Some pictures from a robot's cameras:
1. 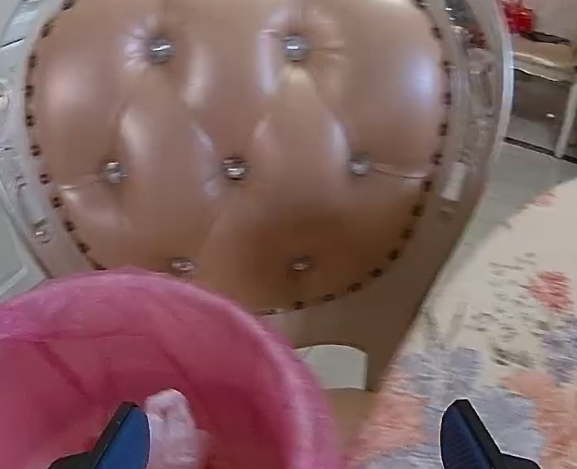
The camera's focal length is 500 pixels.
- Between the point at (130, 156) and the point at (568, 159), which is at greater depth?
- the point at (568, 159)
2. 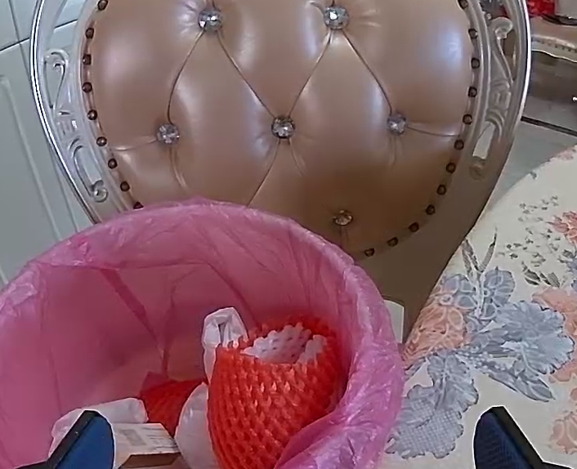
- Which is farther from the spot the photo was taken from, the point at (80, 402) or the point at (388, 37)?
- the point at (388, 37)
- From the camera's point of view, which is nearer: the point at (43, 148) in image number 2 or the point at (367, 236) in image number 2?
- the point at (367, 236) in image number 2
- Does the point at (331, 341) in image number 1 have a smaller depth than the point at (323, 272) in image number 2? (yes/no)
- no
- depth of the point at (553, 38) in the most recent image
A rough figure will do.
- 2.24 metres
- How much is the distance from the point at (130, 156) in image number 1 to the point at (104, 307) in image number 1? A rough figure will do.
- 0.20 metres
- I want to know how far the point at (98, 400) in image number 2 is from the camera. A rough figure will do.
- 0.37 metres
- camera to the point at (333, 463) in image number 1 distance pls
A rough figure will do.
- 0.19 metres
